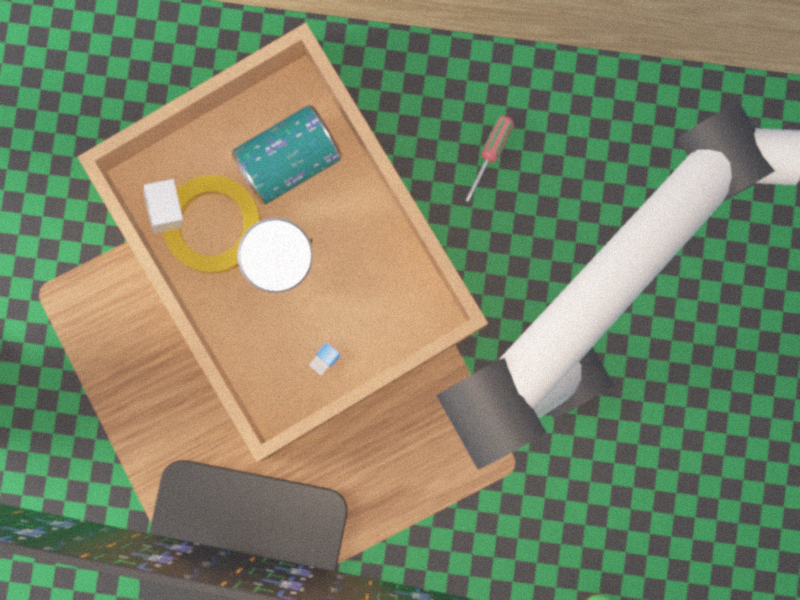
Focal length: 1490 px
From the lens, the screwdriver at (494,146) is about 1.74 m away.
From the block at (163,206) to the spot at pixel (773,61) it is 1.37 m.
The depth at the plug at (324,359) is 1.73 m.
